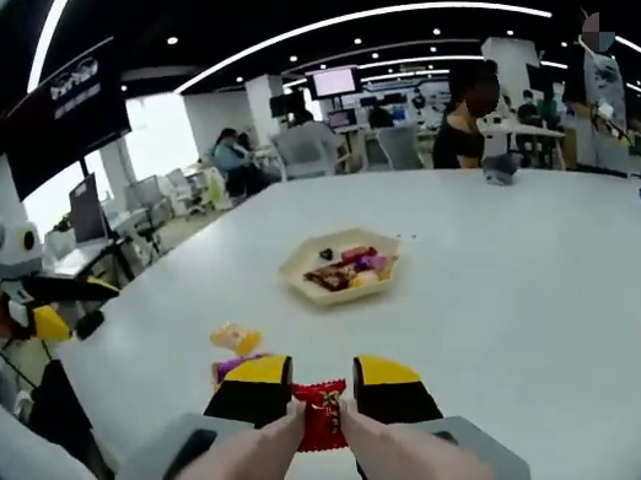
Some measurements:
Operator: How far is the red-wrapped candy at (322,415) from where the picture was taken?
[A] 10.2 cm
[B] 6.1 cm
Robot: [A] 10.2 cm
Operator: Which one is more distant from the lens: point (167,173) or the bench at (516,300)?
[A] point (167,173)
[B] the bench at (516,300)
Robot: [A] point (167,173)
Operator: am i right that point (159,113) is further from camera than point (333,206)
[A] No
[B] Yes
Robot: [B] Yes
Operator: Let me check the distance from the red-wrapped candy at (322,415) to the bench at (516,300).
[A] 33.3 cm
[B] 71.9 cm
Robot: [A] 33.3 cm
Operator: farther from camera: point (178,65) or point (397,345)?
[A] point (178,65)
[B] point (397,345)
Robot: [A] point (178,65)
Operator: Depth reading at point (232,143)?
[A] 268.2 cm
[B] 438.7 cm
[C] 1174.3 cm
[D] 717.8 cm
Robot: [A] 268.2 cm
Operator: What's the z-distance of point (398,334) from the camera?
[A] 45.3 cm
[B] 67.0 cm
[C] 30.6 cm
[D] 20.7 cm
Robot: [C] 30.6 cm
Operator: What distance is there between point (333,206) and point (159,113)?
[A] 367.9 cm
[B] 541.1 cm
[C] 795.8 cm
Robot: [B] 541.1 cm
